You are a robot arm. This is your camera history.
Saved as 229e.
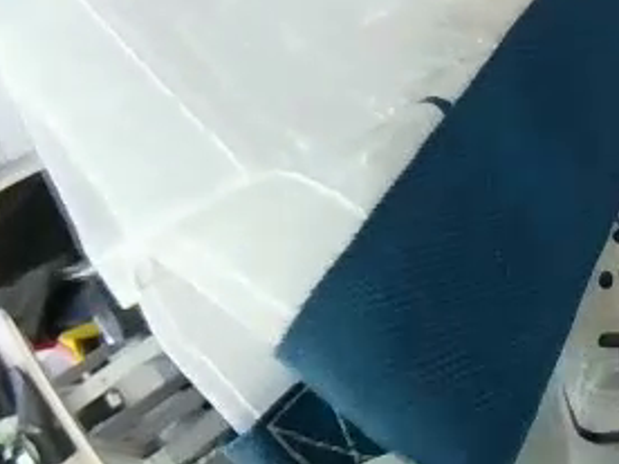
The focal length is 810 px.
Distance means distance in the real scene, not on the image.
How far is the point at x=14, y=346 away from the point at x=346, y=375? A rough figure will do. about 2.25 meters
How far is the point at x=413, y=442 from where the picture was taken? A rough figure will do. about 0.11 meters
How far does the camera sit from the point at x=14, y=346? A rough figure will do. about 2.18 meters
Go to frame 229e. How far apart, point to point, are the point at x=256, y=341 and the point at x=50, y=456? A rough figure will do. about 2.56 meters
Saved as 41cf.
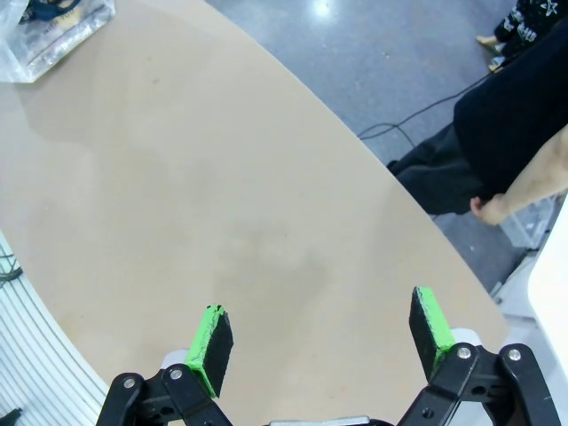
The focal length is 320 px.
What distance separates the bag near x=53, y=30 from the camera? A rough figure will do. about 0.44 meters
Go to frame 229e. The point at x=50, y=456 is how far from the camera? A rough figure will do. about 2.46 meters
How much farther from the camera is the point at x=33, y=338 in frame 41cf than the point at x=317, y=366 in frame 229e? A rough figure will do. 0.42 meters
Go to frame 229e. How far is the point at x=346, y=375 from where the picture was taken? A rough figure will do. about 0.12 meters
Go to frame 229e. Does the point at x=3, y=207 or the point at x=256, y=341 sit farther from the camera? the point at x=3, y=207
